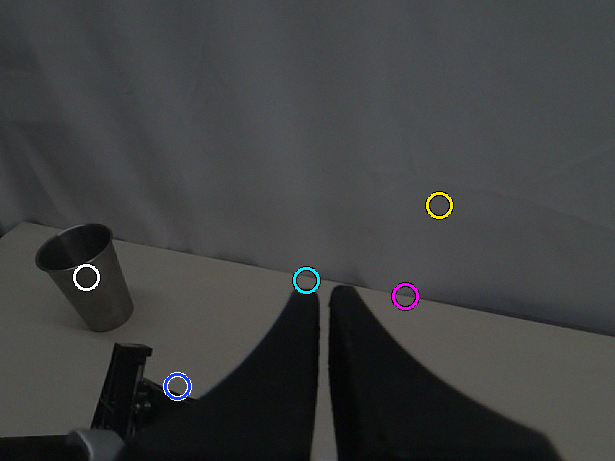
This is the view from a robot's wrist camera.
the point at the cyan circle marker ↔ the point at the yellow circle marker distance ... 0.222 meters
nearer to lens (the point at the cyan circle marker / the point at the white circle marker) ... the point at the white circle marker
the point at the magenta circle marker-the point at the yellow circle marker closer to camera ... the point at the yellow circle marker
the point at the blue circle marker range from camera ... 0.545 meters
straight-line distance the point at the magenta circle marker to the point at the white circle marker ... 0.393 meters
